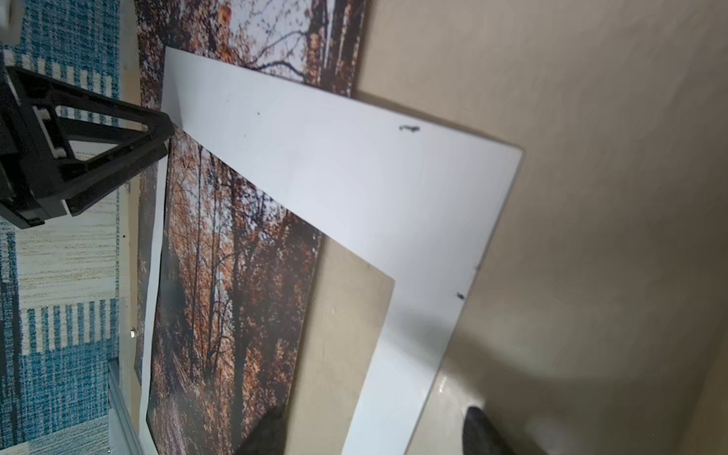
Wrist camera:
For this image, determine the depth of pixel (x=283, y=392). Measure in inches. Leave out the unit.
7
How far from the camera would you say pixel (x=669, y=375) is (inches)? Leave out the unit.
3
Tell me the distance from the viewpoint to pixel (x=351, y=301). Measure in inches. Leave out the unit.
5
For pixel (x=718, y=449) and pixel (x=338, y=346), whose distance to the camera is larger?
pixel (x=338, y=346)
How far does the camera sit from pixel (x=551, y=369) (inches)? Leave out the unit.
3
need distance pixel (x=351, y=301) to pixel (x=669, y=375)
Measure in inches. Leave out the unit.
4
